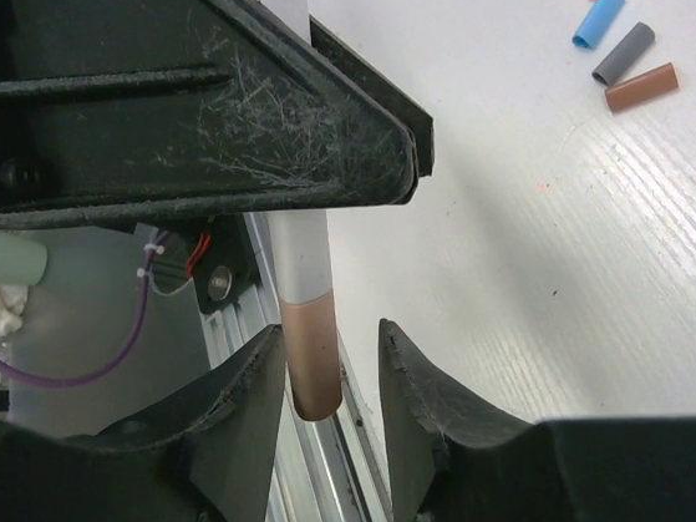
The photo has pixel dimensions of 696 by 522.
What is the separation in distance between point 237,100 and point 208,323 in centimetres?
36.1

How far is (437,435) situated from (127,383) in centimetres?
48.7

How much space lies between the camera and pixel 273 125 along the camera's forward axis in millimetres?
85

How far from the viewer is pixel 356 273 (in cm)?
33.4

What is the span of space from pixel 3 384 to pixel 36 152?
2.403ft

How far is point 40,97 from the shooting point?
0.300 feet

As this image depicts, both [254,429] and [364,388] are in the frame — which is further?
[364,388]

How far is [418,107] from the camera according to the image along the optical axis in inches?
3.82

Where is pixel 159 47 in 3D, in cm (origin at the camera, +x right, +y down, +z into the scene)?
(-3.3, -3.7, 8.6)

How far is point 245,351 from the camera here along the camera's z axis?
0.114 m

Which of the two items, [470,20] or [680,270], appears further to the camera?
[470,20]

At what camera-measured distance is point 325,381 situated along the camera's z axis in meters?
0.116

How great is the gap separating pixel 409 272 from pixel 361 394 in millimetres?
82

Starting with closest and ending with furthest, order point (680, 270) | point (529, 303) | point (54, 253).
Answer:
1. point (680, 270)
2. point (529, 303)
3. point (54, 253)

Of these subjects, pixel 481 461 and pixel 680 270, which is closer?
pixel 481 461

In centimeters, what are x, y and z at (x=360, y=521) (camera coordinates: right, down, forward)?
(0.8, 15.7, 29.2)

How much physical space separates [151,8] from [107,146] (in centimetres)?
2.6

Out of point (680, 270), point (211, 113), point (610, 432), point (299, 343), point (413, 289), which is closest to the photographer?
point (610, 432)

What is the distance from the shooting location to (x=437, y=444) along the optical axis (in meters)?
0.058

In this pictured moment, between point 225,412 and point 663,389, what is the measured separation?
205 mm

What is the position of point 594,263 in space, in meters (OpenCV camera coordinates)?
(0.120, 0.001, 0.239)

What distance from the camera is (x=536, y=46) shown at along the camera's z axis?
0.940 ft

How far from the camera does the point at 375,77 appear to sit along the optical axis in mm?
96
